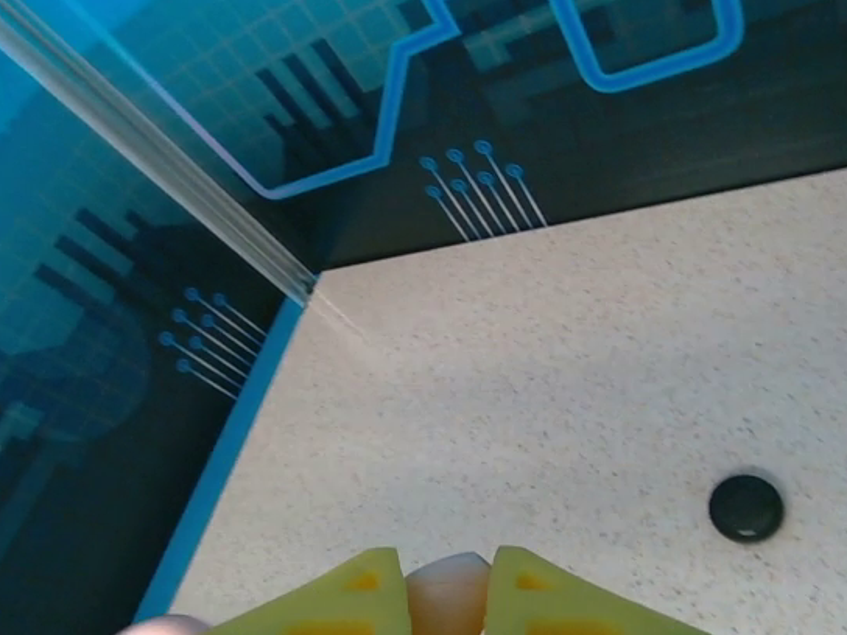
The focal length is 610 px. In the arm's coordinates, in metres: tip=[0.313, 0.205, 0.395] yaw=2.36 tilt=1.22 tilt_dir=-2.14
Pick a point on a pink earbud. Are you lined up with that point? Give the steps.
Pink earbud: at (447, 598)
Going straight down, the gripper lands at: (448, 584)
Gap right in the picture: about 0.001 m
Gap up in the picture: about -0.003 m
Picture right, in the arm's axes = (cos(yaw), sin(yaw)) = (cos(2.36), sin(2.36)) = (-0.710, 0.704)
Picture up, in the arm's axes = (-sin(yaw), cos(yaw)) = (-0.704, -0.710)
Move = gap right * picture right + gap up * picture up = 0.001 * (-0.710, 0.704) + (-0.003) * (-0.704, -0.710) = (0.001, 0.003) m
Target = tip + move = (0.313, 0.205) + (0.001, 0.003) = (0.314, 0.208) m
Distance to move = sqrt(0.001^2 + 0.003^2) = 0.003 m
Lined up (within 0.02 m)? 0.003 < 0.02, so yes
